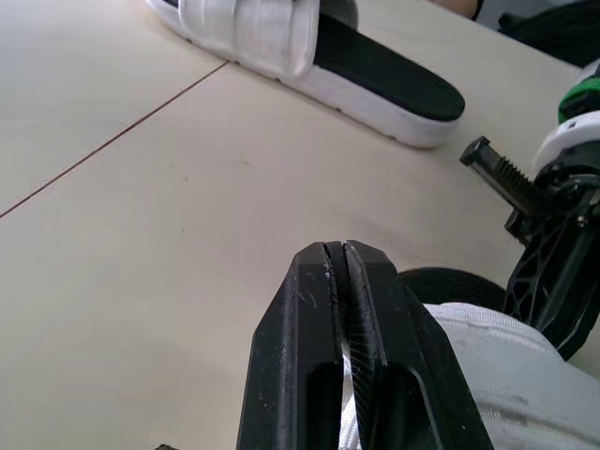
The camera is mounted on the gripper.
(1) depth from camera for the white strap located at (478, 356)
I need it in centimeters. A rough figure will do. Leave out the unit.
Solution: 10
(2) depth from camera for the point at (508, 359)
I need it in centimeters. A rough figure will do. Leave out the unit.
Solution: 10
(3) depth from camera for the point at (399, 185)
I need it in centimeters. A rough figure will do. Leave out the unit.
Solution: 24
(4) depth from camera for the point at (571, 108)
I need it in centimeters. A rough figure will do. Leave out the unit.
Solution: 18
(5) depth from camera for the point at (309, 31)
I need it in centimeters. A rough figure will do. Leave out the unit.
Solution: 24
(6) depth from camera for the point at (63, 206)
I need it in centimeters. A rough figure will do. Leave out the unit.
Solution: 17
